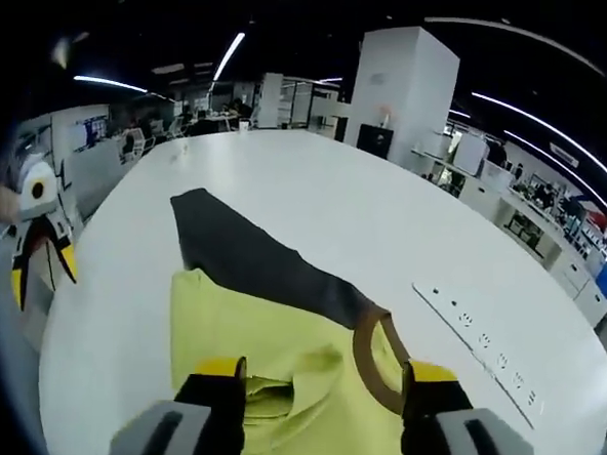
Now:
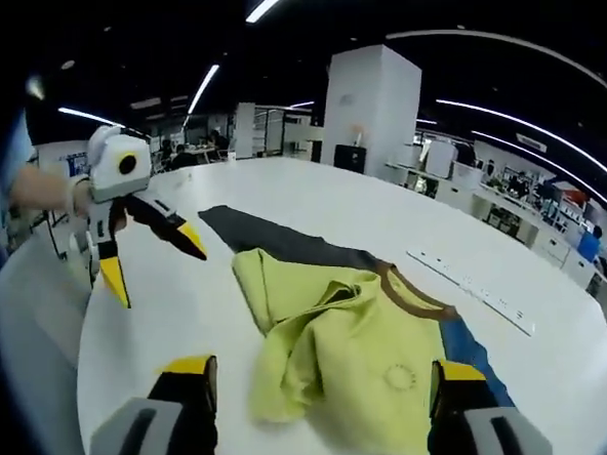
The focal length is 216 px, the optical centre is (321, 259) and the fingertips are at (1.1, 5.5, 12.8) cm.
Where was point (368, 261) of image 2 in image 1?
[350, 306]
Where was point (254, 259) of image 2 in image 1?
[192, 284]
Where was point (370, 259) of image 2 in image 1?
[355, 302]
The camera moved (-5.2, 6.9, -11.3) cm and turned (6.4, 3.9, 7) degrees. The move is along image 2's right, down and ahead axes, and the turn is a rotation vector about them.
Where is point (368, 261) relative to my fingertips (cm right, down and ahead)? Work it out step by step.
Same point in image 1: (350, 306)
Lens distortion: small
Without the rotation = (350, 306) rotated by (-6.4, -3.9, -7) degrees = (343, 328)
Parallax in y = 328 - 261 = 67 px
Pixels from centre = 328 - 259 = 69 px
Depth = (focal length * move down - pixels from centre * move ahead) / parallax = (216 * 6.9 - 69 * (-11.3)) / 67 = (1490.4 - (-779.7)) / 67 = 2270.1 / 67 = 33.9 cm
Right of the camera ≈ 7.6 cm
Down from the camera ≈ 0.4 cm
Offset = (right, down, depth) - fingertips = (7.6, 0.4, 33.9) - (1.1, 5.5, 12.8) = (6.5, -5.1, 21.1) cm
If I closed now, would that point be between the fingertips? no
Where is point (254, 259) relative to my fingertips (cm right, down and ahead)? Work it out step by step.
Same point in image 1: (192, 284)
Lens distortion: too large to triangulate
Estimated depth ≈ 30.3 cm
Right of the camera ≈ -9.6 cm
Down from the camera ≈ 0.1 cm
Offset = (right, down, depth) - fingertips = (-9.6, 0.1, 30.3) - (1.1, 5.5, 12.8) = (-10.7, -5.4, 17.5) cm
If I closed now, would that point be between the fingertips? no
